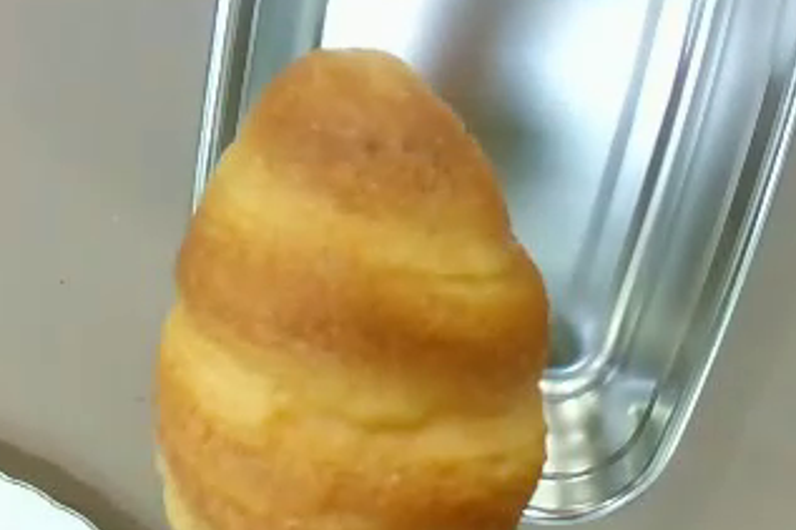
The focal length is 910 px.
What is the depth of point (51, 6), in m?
0.253
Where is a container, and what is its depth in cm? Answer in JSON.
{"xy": [616, 18], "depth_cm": 22.4}
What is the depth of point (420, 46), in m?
0.238
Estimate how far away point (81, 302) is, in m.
0.291
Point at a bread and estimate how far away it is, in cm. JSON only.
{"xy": [350, 370], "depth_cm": 9.6}
